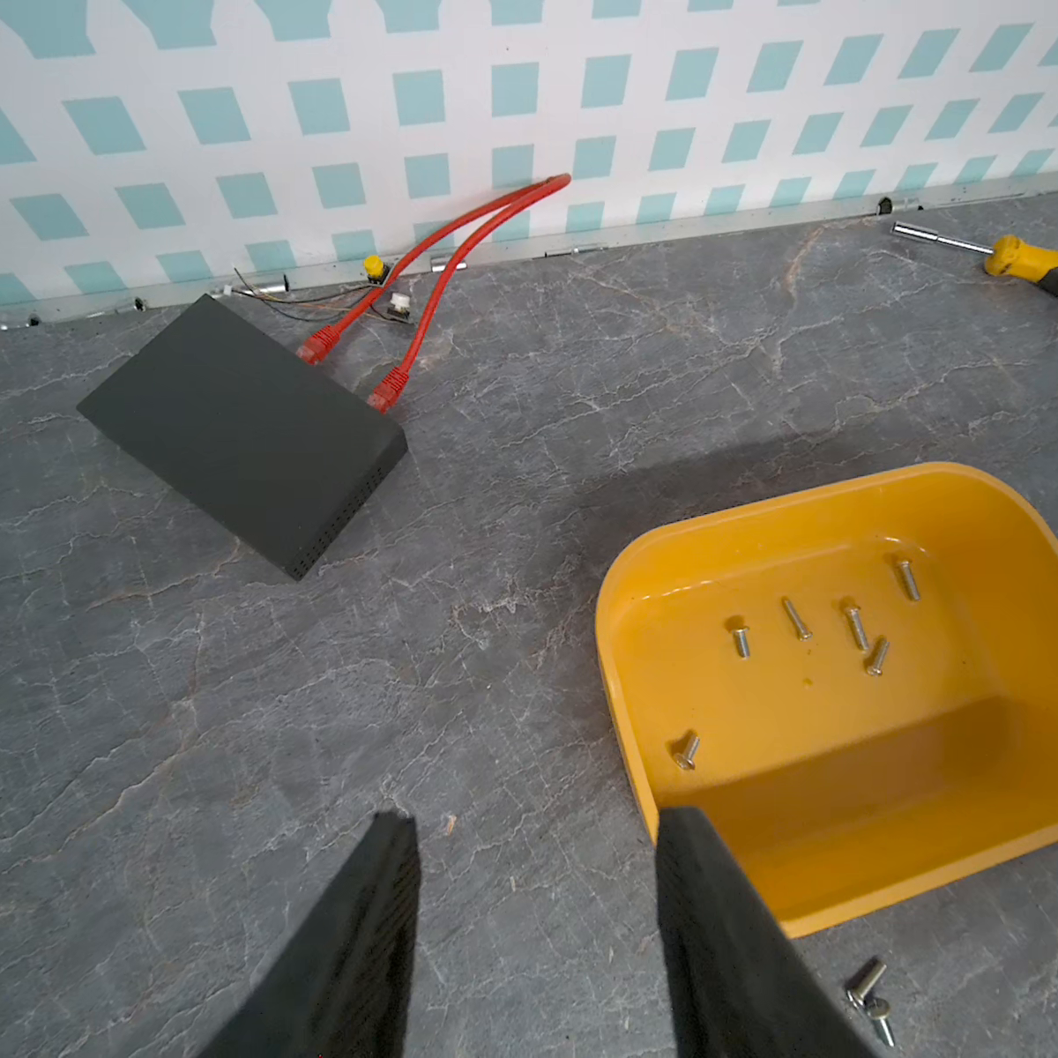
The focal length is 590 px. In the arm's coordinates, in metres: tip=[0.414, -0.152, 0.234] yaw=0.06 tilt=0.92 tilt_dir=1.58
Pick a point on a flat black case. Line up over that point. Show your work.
Flat black case: at (240, 434)
Going straight down, the gripper lands at: (500, 829)
Offset right in the image: about -0.151 m
Offset up in the image: about 0.188 m
Image right, in the arm's axes = (cos(yaw), sin(yaw)) = (cos(0.06), sin(0.06)) = (0.998, 0.060)
Image up, in the arm's axes = (-sin(yaw), cos(yaw)) = (-0.060, 0.998)
Move = offset right * image right + offset up * image up = -0.151 * (0.998, 0.060) + 0.188 * (-0.060, 0.998) = (-0.162, 0.179) m
New position = tip + move = (0.414, -0.152) + (-0.162, 0.179) = (0.252, 0.027) m
Length of the move = sqrt((-0.162)^2 + 0.179^2) = 0.241 m
Lined up to begin with (within 0.02 m)? 0.241 >= 0.02, so no
